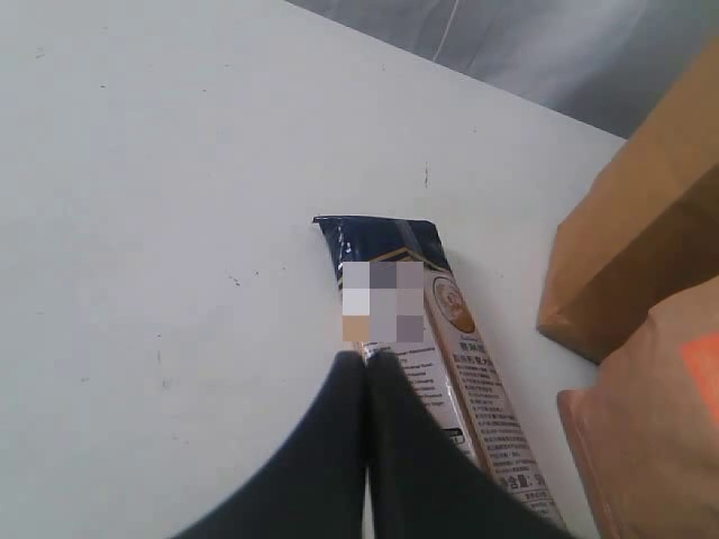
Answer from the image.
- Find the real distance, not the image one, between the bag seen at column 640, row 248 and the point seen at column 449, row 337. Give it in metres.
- 0.129 m
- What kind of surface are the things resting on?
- A plain white flat surface
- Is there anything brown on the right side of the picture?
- Yes, there is.
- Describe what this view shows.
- A long sealed packet in dark blue and pale colours lies on a light surface, with part of it hidden by a pixelated patch. Brown paper-like items stand along the right side, and a dark pointed shape, probably the gripper, pokes up from the bottom edge.
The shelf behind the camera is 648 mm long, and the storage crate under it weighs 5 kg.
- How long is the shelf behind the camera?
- The shelf behind the camera is 648 mm long.
